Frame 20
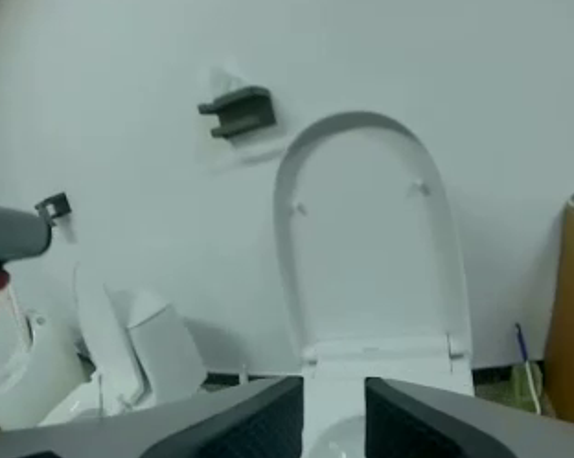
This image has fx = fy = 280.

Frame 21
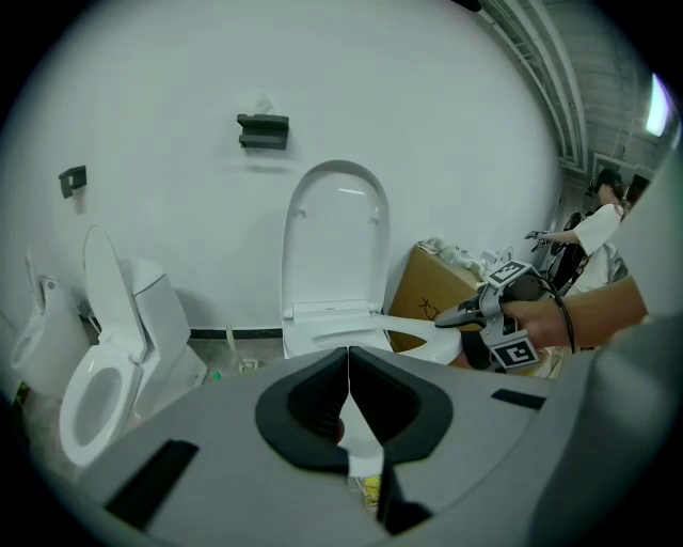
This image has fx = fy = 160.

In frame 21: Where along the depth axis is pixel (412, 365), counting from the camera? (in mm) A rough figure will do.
78 mm.
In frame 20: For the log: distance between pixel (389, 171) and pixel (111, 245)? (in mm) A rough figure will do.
1175 mm.
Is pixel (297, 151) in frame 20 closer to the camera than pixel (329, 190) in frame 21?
Nope.
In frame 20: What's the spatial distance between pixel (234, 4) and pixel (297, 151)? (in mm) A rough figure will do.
483 mm.
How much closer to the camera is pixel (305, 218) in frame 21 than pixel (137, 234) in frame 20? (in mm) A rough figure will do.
588 mm.
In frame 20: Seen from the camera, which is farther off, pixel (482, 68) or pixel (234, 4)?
Pixel (234, 4).
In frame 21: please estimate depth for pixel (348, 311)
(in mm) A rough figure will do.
610 mm.
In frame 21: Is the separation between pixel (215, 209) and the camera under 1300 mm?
Yep.
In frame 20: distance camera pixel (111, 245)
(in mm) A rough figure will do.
1157 mm.
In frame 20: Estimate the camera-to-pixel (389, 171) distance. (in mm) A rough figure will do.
507 mm.
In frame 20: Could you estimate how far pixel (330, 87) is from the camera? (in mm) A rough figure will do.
642 mm.
